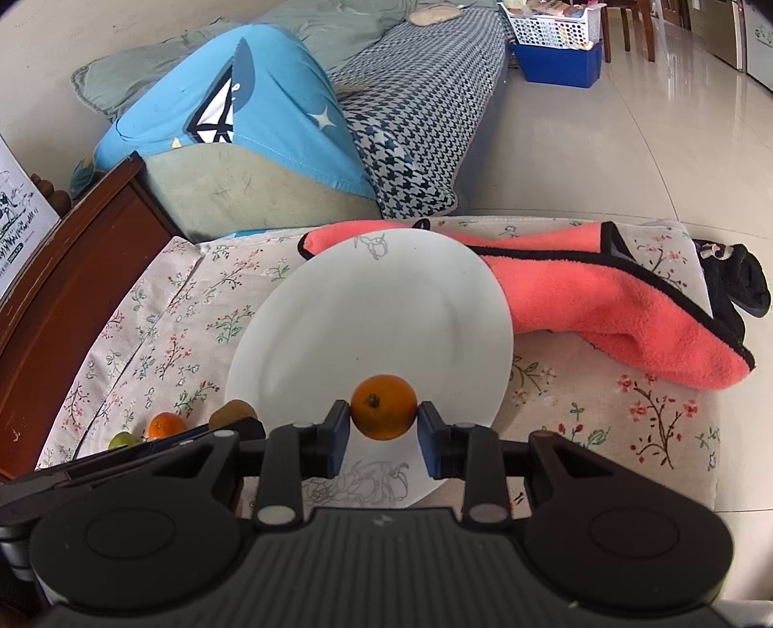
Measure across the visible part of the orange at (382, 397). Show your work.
True span ≈ 2.6 cm
Endpoints: (379, 374), (388, 440)
Span in pixels = √((388 - 379)² + (440 - 374)²) = 67 px
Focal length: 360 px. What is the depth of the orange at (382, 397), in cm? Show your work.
Depth = focal length × true span / span in pixels = 360 × 2.6 / 67 = 14.0 cm
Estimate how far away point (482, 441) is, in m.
0.09
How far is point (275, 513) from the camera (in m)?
0.06
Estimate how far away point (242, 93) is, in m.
0.27
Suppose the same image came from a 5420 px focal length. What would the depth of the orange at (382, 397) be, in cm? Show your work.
Depth = focal length × true span / span in pixels = 5420 × 2.6 / 67 = 210.3 cm
